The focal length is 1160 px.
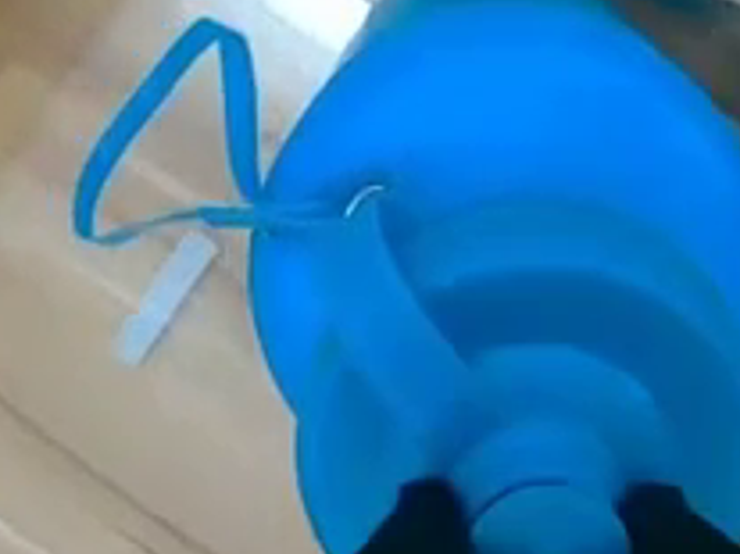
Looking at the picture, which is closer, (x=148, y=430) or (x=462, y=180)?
(x=462, y=180)

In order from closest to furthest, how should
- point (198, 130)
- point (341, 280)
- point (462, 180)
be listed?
1. point (341, 280)
2. point (462, 180)
3. point (198, 130)

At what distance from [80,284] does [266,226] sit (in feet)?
0.575

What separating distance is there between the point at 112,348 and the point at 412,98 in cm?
18.9

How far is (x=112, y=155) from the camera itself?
1.015 feet

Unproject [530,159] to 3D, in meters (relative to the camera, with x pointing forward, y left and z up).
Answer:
(0.141, -0.020, 0.014)

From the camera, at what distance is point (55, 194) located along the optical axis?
1.022ft

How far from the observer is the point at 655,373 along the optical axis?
0.373 ft

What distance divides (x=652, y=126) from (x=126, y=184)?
7.60 inches

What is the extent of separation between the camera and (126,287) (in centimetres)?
31.2

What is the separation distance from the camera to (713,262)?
142mm

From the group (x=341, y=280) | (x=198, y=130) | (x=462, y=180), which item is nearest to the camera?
(x=341, y=280)

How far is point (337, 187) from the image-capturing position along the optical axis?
0.476 ft

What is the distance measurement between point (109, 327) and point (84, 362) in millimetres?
12

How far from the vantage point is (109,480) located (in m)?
0.316

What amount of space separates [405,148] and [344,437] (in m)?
0.041

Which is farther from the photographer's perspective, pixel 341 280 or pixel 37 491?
pixel 37 491

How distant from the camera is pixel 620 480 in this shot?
10.2cm

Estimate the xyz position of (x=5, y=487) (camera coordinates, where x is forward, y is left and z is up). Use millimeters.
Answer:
(317, 98, -57)

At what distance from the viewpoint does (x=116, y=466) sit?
31.5 cm

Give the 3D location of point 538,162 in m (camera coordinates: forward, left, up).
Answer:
(0.141, -0.020, 0.014)

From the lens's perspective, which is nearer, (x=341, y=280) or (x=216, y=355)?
(x=341, y=280)
